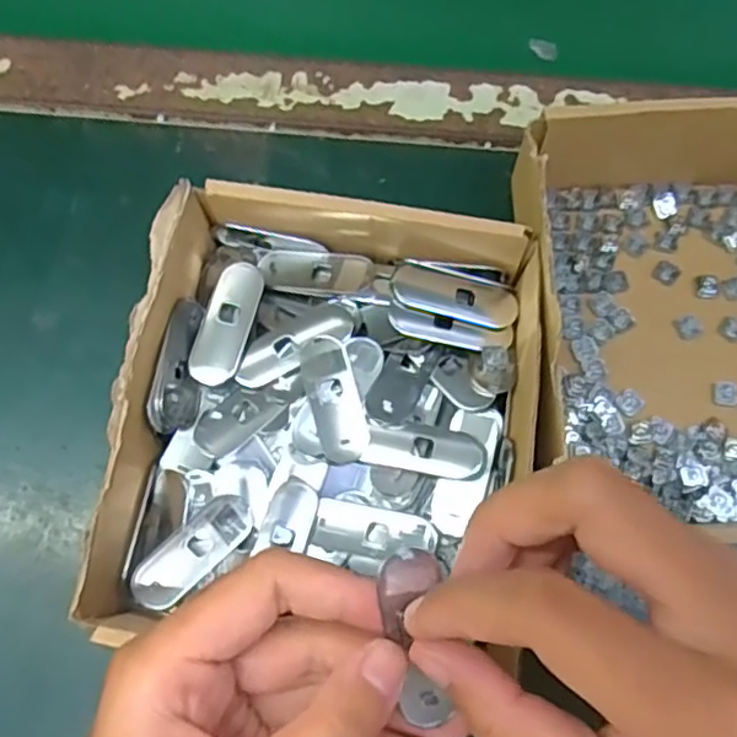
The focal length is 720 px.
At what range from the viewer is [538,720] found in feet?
0.571

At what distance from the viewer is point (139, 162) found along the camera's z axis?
0.330 metres

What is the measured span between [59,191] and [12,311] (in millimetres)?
60

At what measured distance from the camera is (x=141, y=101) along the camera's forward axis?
13.35 inches

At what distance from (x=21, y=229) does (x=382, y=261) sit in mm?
165

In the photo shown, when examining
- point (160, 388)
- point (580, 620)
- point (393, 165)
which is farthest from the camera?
point (393, 165)

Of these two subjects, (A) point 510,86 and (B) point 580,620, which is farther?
(A) point 510,86

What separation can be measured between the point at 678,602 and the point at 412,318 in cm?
15.1

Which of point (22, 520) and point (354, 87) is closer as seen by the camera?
point (22, 520)

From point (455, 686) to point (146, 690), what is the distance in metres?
0.076

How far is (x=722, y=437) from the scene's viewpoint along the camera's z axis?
292 millimetres

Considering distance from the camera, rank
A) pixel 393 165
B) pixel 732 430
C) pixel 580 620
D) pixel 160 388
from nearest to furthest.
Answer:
pixel 580 620
pixel 160 388
pixel 732 430
pixel 393 165

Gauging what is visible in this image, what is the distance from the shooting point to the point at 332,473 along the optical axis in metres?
0.275

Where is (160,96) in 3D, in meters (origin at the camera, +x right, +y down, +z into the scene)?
(-0.099, -0.129, 0.340)

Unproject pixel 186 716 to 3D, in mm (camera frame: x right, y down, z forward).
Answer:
(-45, 86, 177)

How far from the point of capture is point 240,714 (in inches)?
8.02

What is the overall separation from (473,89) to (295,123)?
3.40 inches

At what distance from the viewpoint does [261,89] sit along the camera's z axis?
34.1 cm

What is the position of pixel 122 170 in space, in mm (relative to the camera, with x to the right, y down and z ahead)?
(-113, -91, 328)

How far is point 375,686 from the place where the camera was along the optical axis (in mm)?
180

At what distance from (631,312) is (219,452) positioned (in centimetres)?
18.3

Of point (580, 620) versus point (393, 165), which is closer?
point (580, 620)

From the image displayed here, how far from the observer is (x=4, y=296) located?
0.313 meters
